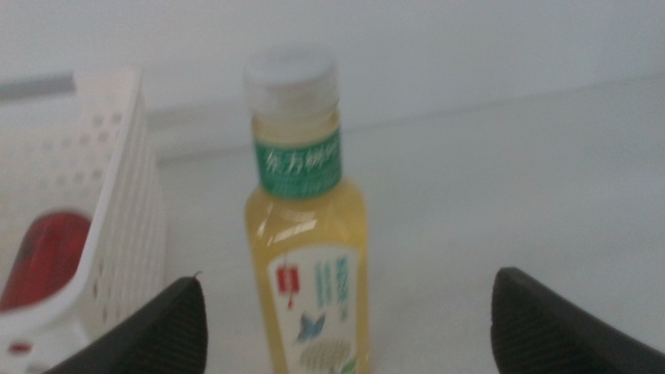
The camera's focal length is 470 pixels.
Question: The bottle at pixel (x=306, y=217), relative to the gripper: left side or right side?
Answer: Left.

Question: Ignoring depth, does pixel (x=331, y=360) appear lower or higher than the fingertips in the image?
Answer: Lower.

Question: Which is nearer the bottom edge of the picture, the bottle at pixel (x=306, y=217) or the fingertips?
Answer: The fingertips.

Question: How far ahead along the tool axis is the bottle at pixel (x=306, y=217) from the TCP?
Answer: 100 mm.

